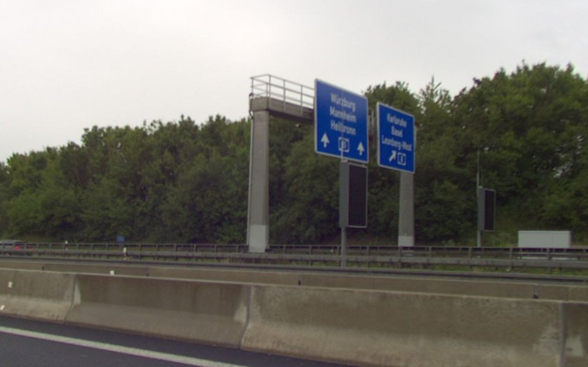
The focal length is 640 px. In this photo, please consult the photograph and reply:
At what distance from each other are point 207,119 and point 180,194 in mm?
9723

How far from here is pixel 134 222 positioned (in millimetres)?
60589

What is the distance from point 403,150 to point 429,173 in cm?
559

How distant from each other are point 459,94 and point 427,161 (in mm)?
8750

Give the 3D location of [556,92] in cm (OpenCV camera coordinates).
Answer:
(1682, -569, 4633)

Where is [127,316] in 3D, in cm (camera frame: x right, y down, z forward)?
(-245, 190, 914)

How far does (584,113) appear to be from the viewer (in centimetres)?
4472

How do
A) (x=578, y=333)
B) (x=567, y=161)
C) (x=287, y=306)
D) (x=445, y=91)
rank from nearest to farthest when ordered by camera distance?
(x=578, y=333)
(x=287, y=306)
(x=567, y=161)
(x=445, y=91)

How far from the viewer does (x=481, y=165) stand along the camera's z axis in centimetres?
4545

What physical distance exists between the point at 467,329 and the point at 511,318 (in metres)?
0.42

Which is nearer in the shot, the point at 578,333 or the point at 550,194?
the point at 578,333

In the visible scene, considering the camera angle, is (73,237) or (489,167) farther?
(73,237)

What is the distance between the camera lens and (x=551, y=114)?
148 feet

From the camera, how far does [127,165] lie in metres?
65.4

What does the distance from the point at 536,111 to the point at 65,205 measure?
146 ft

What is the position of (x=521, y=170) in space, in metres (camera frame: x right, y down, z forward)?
(14.59, -0.72, 45.82)

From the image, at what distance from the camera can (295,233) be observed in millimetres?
49969

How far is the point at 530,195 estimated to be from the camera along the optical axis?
4493 centimetres

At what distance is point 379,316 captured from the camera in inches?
283

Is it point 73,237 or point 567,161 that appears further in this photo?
point 73,237

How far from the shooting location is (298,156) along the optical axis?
1973 inches

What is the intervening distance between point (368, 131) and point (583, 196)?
51.8ft

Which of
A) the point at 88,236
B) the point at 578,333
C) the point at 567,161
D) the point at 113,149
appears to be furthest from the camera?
the point at 113,149
